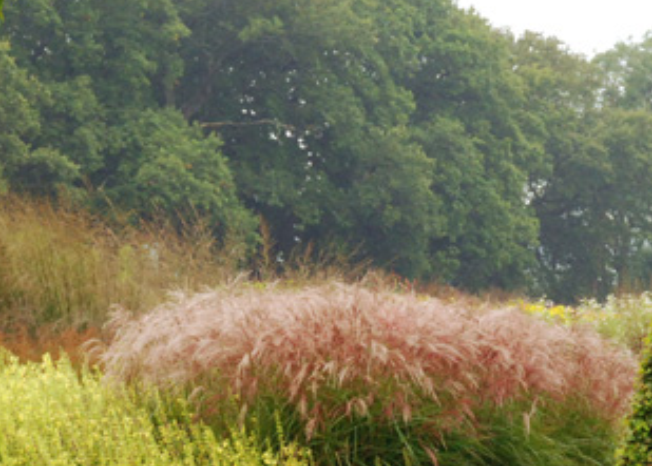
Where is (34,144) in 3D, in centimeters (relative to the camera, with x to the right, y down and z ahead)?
(-785, -239, 6766)

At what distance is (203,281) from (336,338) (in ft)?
44.9

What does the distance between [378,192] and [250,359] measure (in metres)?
61.6

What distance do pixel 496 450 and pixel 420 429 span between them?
1.83 feet

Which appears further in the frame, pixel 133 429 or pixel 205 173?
pixel 205 173

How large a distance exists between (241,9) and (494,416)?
62.4 meters

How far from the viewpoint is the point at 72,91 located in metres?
68.4

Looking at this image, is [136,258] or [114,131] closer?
[136,258]

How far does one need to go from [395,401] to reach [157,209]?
167 feet

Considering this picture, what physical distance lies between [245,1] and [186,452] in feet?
206

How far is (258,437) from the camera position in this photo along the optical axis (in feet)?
51.0

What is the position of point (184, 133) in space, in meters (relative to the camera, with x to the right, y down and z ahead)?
(-3.93, -2.76, 69.64)

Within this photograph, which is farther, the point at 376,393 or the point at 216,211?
the point at 216,211

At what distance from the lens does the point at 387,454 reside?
15.4 m

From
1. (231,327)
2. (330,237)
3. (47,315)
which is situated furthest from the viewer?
(330,237)

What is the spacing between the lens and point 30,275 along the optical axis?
89.8 feet

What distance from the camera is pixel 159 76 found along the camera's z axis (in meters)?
76.2

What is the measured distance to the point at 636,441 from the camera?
44.4 ft

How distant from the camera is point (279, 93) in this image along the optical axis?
3109 inches

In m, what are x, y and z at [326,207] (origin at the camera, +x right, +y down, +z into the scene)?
(0.00, -0.79, 78.24)

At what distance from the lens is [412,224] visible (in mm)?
77430

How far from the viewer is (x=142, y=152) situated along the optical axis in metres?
67.6

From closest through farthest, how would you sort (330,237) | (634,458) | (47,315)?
1. (634,458)
2. (47,315)
3. (330,237)
